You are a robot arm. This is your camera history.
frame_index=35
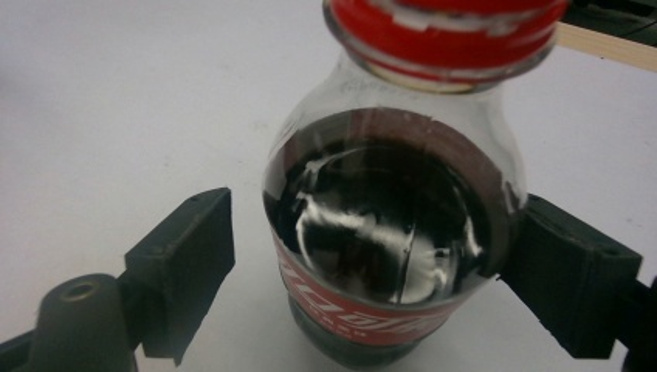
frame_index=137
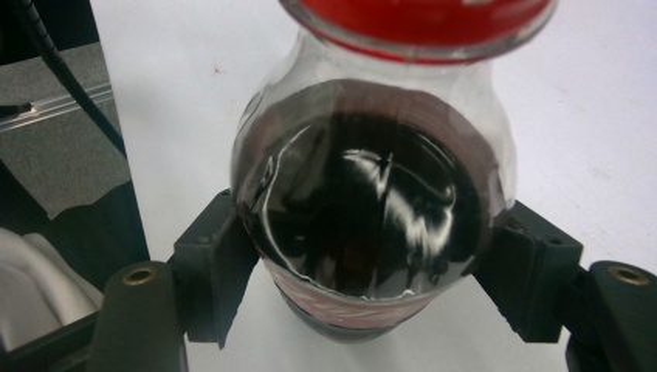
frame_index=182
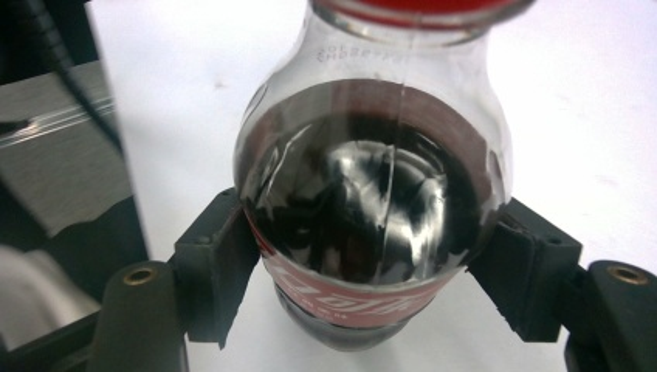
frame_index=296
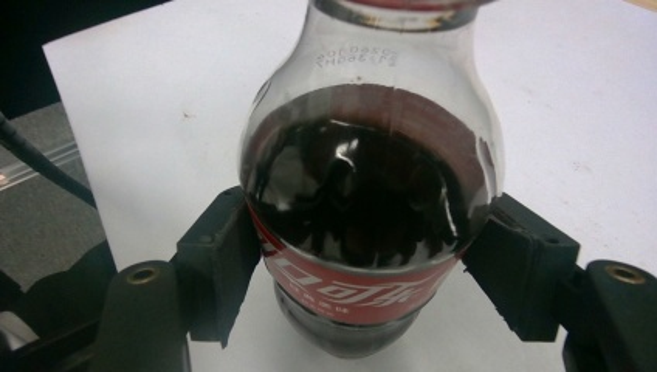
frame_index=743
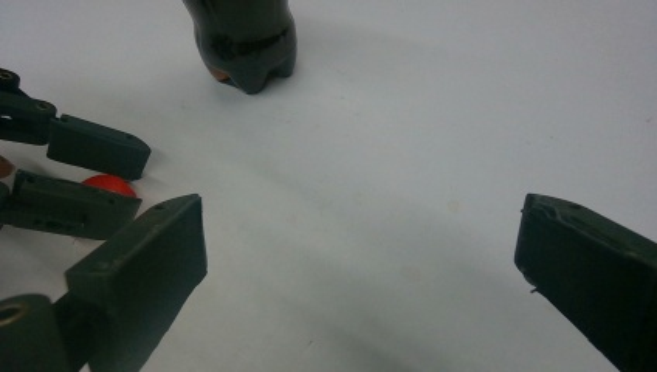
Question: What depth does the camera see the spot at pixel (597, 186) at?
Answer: The depth is 0.168 metres.

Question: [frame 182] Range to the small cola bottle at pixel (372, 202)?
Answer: Somewhere near 0.068 metres.

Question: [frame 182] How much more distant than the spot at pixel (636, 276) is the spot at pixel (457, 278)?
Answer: It's 0.123 metres deeper.

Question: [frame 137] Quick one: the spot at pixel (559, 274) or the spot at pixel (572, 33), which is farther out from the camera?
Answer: My answer is the spot at pixel (572, 33).

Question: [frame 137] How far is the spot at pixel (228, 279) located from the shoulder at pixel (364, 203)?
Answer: About 0.036 metres, straight-line.

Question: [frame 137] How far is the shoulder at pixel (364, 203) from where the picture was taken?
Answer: That's 0.070 metres.

